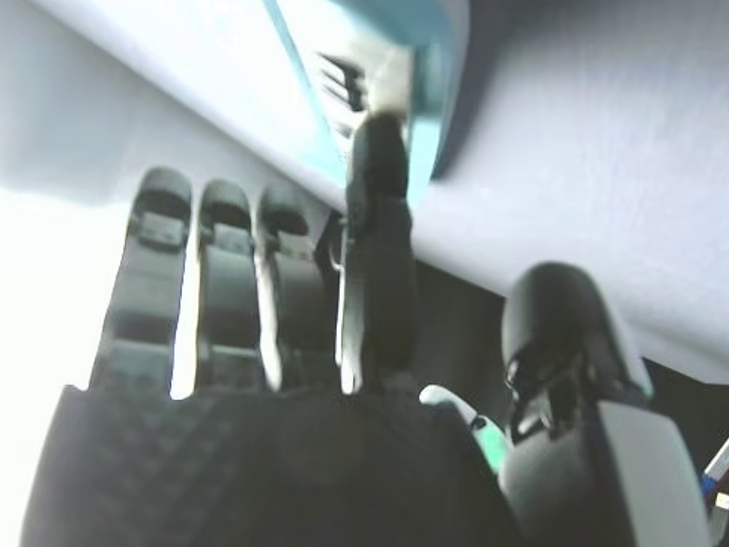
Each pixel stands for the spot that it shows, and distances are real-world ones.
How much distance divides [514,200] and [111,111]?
14.77 inches

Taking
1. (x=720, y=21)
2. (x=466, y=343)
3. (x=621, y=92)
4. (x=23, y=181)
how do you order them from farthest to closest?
(x=466, y=343) > (x=23, y=181) > (x=621, y=92) > (x=720, y=21)

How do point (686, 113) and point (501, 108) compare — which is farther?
point (501, 108)

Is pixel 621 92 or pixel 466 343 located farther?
pixel 466 343

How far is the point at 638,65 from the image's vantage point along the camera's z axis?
0.123 meters

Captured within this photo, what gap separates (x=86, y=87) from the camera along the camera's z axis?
1.480 feet

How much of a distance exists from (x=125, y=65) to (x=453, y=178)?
330mm

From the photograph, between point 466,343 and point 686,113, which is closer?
point 686,113

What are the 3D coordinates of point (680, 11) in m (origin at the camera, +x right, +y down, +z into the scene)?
(0.063, -0.052, 0.101)

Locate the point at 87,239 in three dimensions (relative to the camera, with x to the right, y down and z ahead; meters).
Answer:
(-0.262, -0.031, 0.497)

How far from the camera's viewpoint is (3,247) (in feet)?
1.453

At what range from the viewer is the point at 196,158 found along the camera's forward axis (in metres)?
0.556

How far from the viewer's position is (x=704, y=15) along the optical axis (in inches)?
3.89

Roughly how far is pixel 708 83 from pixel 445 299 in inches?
27.98

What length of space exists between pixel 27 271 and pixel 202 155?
7.96 inches

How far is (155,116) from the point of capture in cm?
50.4

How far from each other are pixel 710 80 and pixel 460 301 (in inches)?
27.83

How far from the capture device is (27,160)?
0.437 meters

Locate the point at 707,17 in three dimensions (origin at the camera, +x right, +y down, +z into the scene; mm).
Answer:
(67, -50, 98)

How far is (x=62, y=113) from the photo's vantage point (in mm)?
444

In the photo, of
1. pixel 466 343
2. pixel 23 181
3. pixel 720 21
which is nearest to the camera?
pixel 720 21

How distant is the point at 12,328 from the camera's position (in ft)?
1.530
